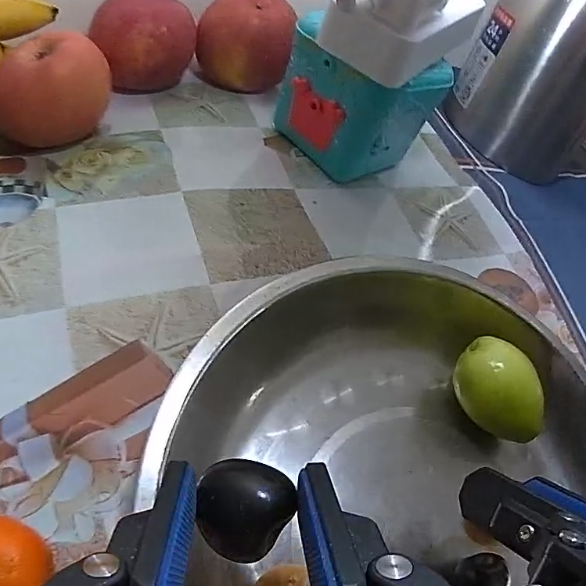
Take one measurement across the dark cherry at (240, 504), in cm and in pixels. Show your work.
True span ≈ 2.7 cm
Edges: (211, 549), (268, 465)
Span in pixels = sqrt((268 - 211)^2 + (549 - 465)^2) = 102 px
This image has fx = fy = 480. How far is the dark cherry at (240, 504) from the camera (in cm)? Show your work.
Distance = focal length * true span / span in pixels = 480 * 2.7 / 102 = 12.7 cm
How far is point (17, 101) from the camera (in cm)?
20.8
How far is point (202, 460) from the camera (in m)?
0.17
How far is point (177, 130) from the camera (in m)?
0.27
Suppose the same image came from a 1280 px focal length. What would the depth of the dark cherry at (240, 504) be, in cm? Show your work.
Distance = focal length * true span / span in pixels = 1280 * 2.7 / 102 = 33.9 cm
